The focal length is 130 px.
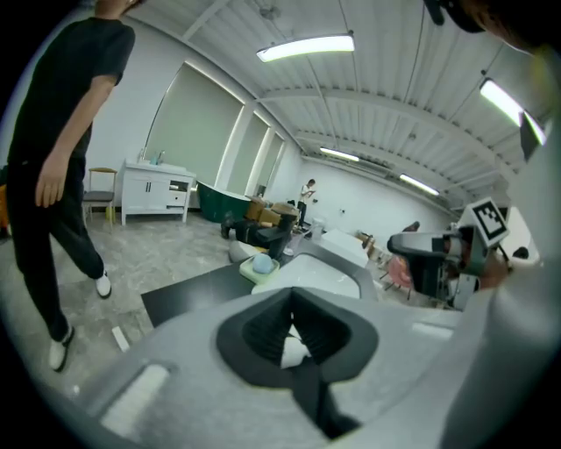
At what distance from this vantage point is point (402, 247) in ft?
0.48

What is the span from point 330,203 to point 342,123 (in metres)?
2.74

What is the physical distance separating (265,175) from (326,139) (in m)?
2.01

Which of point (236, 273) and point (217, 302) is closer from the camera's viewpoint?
point (217, 302)

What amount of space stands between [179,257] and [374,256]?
4730mm

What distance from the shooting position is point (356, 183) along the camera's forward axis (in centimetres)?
420.2

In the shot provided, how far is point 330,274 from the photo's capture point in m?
0.53

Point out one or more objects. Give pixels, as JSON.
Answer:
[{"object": "bottle", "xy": [295, 352]}]

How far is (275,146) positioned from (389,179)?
3849 millimetres

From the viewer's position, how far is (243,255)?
1359mm

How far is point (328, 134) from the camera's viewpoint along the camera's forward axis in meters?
3.10

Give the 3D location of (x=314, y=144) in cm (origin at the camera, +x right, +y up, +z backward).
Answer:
(87.5, 253.3, -392.1)

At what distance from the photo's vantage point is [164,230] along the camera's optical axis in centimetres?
139.6

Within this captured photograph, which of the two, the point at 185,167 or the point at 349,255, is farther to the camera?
the point at 185,167

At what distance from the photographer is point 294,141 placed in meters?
4.04

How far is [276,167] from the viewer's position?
12.910ft

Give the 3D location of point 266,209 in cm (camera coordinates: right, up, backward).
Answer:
(-46.3, 27.7, -285.0)

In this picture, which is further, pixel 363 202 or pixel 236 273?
pixel 363 202
